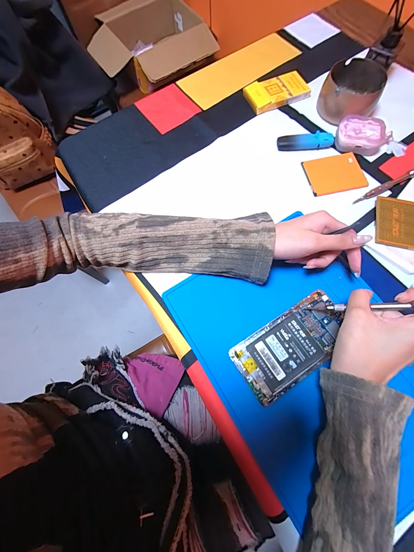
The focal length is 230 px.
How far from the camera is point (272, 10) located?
1010 millimetres

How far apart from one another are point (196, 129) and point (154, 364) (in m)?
0.430

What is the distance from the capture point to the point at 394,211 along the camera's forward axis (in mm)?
315

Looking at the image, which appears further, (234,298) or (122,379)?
(122,379)

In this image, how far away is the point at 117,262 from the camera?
0.299 meters

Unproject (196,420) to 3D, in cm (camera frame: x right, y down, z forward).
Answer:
(-1.8, 26.0, 41.6)

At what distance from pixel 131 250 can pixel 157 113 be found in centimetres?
28.6

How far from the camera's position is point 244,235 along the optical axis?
10.45 inches

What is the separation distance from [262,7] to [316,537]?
5.243 feet

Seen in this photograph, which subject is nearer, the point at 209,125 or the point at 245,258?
the point at 245,258

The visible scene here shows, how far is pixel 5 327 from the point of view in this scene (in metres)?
1.093

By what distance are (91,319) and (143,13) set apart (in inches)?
48.24

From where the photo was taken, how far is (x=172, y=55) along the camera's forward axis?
788mm

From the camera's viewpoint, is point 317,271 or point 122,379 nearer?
point 317,271

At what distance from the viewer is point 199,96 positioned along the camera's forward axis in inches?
16.69

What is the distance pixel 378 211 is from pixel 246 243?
0.207 meters

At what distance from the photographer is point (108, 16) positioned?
839 mm

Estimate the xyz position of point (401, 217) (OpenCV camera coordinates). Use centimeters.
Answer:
(26.3, -7.9, 31.3)

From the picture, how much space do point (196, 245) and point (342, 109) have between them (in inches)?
13.03

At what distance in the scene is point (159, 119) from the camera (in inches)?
15.84

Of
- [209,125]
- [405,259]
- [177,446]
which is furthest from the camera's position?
[209,125]

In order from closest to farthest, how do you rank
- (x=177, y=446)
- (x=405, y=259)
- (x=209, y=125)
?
(x=405, y=259) < (x=177, y=446) < (x=209, y=125)

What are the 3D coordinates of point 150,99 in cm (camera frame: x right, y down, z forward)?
(-10.3, -32.2, 42.3)
